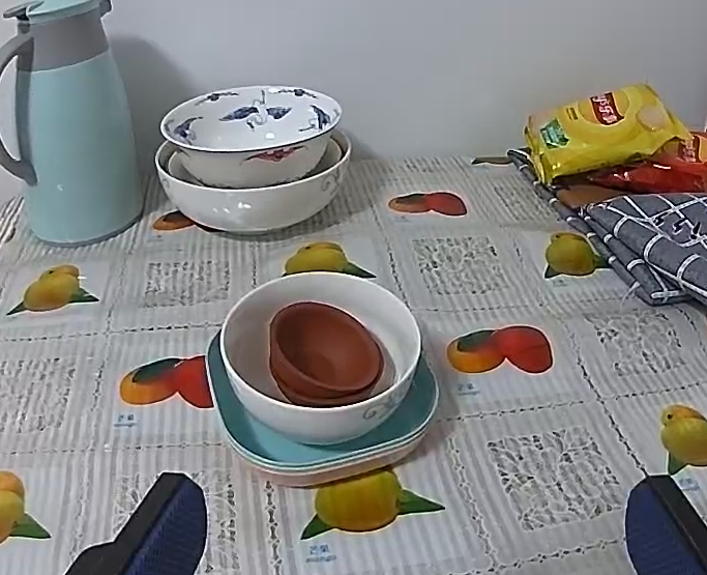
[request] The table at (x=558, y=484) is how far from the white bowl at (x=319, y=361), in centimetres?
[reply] 17.3 centimetres
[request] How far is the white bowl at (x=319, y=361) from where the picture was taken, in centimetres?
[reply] 39.8 centimetres
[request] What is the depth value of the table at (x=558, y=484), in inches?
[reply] 15.0 inches
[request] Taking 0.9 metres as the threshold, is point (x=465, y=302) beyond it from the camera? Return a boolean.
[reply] false
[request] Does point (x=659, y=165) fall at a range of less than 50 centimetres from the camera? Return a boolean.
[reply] false
